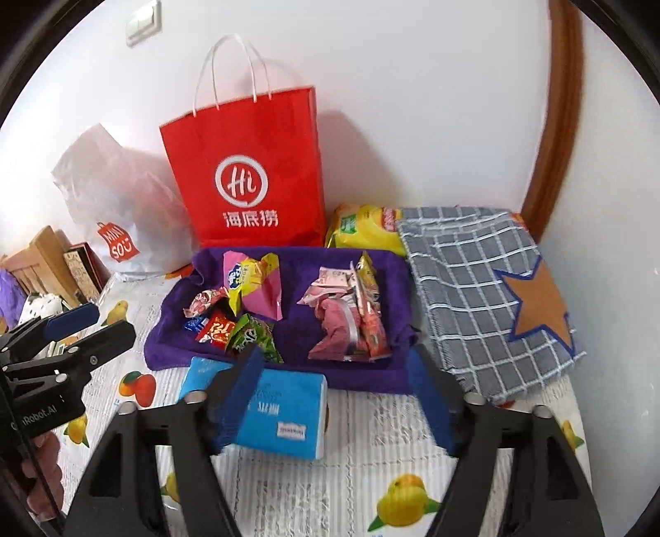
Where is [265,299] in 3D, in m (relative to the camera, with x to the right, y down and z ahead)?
(-0.094, 0.025, 0.334)

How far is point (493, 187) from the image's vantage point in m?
0.441

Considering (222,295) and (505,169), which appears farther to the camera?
(505,169)

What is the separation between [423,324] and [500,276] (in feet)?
0.540

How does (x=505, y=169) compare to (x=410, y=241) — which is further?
(x=505, y=169)

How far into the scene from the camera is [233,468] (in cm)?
20.9

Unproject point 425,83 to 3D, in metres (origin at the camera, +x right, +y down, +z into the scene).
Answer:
(0.151, -0.330, 0.312)

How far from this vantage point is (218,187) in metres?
0.337

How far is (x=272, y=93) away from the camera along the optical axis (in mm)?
310

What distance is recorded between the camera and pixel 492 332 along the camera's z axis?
0.959ft

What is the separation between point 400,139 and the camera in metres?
0.392

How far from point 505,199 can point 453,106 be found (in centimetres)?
24.6

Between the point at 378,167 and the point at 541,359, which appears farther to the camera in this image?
the point at 378,167

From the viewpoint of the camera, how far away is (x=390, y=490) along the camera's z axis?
0.193m

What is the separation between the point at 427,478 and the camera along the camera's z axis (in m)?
0.198

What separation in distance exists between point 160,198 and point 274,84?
0.278m

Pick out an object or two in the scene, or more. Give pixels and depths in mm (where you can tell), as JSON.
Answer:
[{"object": "grey checked cloth", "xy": [491, 289], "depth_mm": 342}, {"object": "red paper bag", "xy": [248, 174], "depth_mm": 321}, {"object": "blue box", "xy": [281, 413], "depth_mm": 207}, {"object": "green packet", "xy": [250, 335], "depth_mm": 271}, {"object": "purple cloth", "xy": [297, 308]}, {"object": "pink-and-yellow packet", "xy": [252, 285], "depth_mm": 326}]

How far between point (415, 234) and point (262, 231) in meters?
0.241
